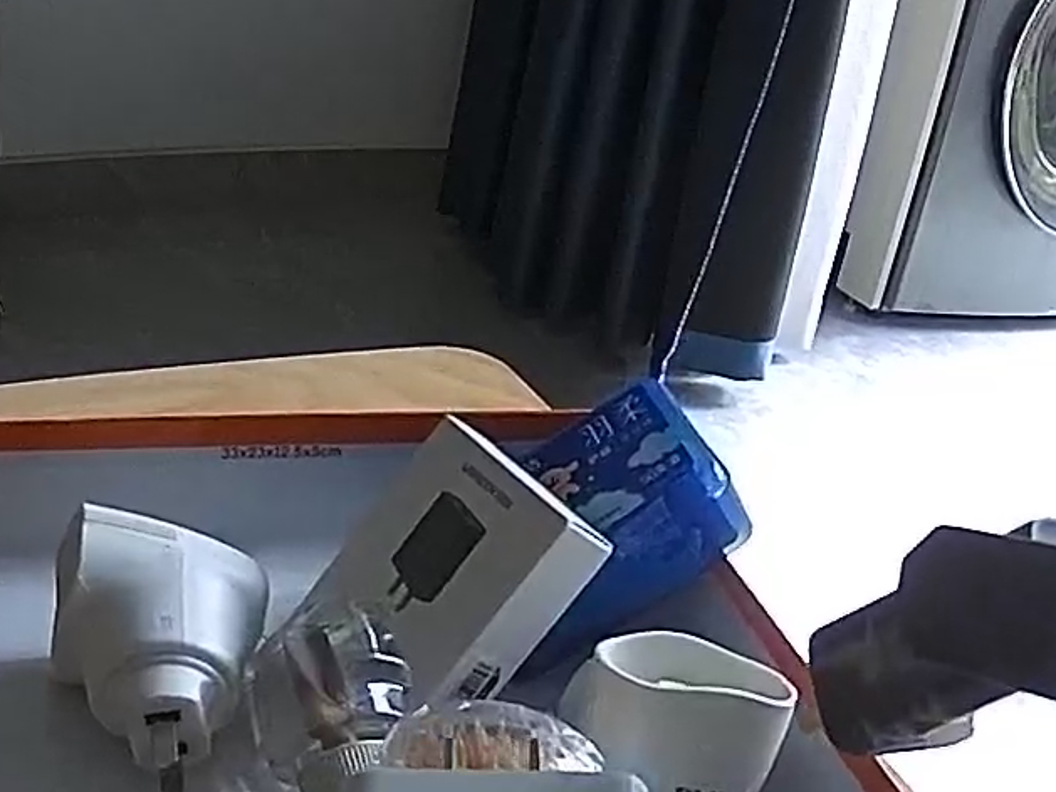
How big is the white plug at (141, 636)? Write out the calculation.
Physical size ≈ 5.5 cm
Edges: (105, 727), (185, 529)
Apparent size = √((185 − 105)² + (727 − 529)²) = 214 px
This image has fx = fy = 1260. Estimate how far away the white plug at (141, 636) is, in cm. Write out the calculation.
Depth = focal length × physical size / apparent size = 1260 × 5.5 / 214 = 32.4 cm
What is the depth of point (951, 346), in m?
1.79
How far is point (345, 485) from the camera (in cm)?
40.6
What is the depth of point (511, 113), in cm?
158.6
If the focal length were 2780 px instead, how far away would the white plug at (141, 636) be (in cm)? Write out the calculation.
Depth = focal length × physical size / apparent size = 2780 × 5.5 / 214 = 71.4 cm
